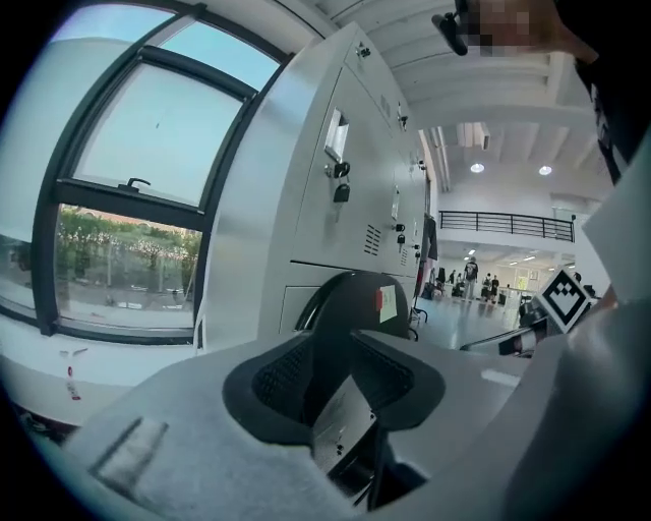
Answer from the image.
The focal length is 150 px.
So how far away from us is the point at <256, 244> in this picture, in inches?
around 6.6 inches

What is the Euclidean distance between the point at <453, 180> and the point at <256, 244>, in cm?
around 839.6 centimetres

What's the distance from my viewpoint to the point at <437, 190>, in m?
around 5.550 metres

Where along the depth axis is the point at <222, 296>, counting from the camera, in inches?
around 10.1 inches

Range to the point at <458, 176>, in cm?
around 506.5 centimetres

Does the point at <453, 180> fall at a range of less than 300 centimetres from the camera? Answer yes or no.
no

